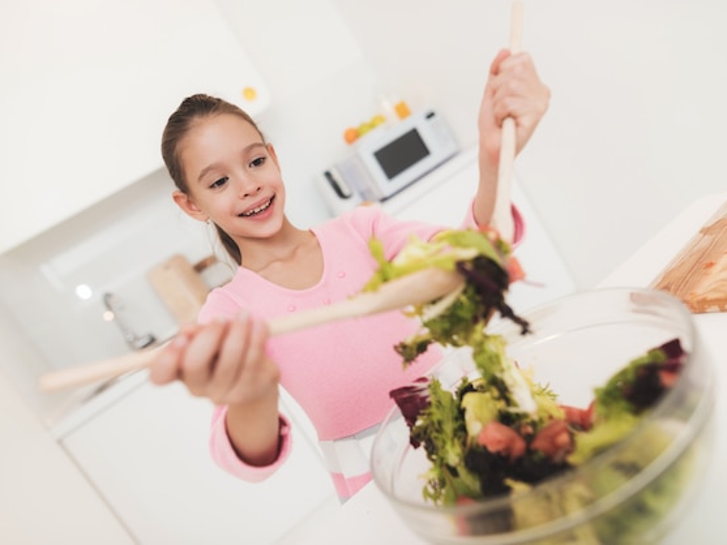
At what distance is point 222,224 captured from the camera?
938 mm

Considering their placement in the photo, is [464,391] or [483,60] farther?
[483,60]

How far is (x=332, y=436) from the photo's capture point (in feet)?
3.15

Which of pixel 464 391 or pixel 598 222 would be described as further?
pixel 598 222

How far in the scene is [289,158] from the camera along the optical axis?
8.13 ft

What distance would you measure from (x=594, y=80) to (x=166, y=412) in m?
1.53

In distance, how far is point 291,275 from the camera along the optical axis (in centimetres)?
98

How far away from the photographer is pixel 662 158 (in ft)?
5.82

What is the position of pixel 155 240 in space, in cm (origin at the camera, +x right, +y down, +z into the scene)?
(-73, -11, 230)

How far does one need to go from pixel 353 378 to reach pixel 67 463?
1.18 meters

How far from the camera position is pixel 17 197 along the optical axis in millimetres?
1870

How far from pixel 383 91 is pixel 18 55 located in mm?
1291

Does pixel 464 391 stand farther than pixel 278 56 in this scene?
No

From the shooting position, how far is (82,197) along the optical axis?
1.93 metres

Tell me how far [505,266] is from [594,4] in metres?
1.53

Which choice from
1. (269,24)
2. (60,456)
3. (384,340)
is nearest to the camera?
(384,340)

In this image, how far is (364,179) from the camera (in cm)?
225

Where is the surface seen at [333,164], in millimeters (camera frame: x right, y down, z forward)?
(-113, -405, 2444)

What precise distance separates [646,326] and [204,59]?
1812mm

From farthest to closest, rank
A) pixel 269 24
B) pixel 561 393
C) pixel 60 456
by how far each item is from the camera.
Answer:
pixel 269 24
pixel 60 456
pixel 561 393

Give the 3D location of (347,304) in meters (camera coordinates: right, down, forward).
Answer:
(-0.01, 0.02, 0.43)

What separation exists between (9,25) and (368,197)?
1.20m

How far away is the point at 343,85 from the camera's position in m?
2.55
